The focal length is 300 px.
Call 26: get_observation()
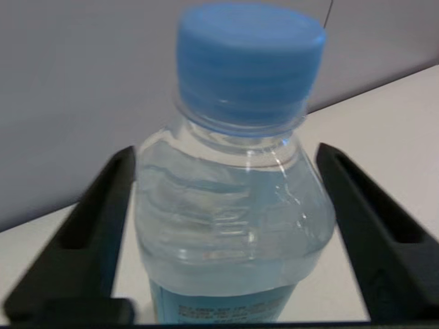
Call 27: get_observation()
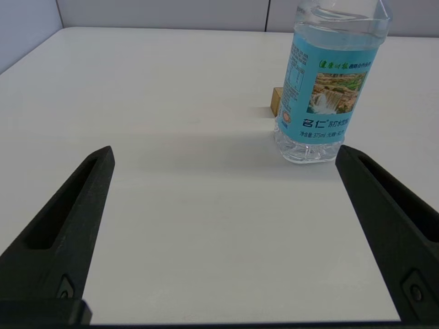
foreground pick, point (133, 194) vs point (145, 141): Point (133, 194)
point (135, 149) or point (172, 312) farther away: Point (135, 149)
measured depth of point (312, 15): 215mm
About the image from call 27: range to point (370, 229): 98mm
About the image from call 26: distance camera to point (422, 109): 427mm
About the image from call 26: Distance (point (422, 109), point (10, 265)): 512mm
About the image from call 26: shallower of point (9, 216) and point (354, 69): Point (9, 216)
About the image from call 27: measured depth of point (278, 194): 250mm
